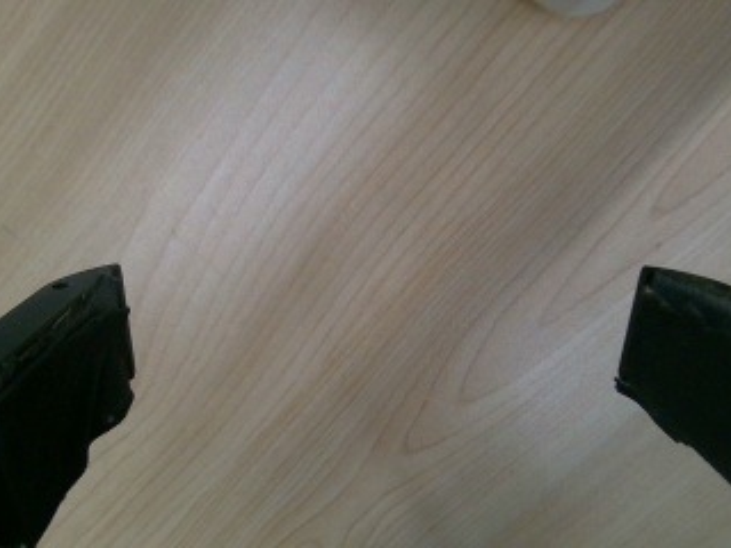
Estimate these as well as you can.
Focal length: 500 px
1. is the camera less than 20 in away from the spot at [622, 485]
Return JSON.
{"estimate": true}
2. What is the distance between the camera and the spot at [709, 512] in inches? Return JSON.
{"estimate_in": 7.2}
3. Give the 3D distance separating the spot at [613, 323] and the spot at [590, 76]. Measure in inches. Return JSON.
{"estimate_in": 3.2}
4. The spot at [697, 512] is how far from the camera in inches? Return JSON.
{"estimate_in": 7.2}
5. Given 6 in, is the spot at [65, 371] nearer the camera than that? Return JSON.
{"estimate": true}
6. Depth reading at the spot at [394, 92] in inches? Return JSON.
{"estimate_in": 6.4}
